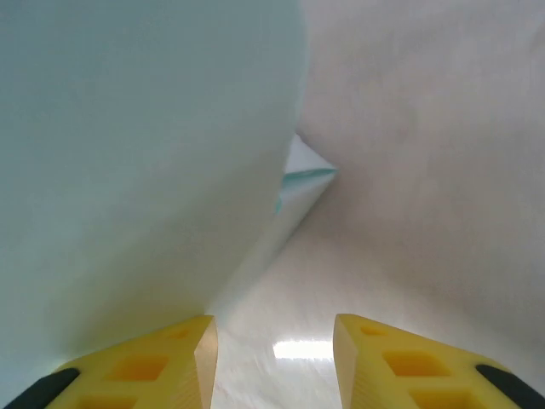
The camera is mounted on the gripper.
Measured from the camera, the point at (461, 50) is 90 mm away.
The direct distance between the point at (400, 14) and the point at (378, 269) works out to 78 mm.
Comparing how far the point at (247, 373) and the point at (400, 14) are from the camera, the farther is the point at (247, 373).
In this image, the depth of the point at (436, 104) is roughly 95 mm.
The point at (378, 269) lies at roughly 109 mm from the camera.
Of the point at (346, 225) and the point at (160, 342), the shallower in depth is the point at (160, 342).
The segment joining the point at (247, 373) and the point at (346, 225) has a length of 79 mm.
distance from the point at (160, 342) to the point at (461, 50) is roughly 107 mm
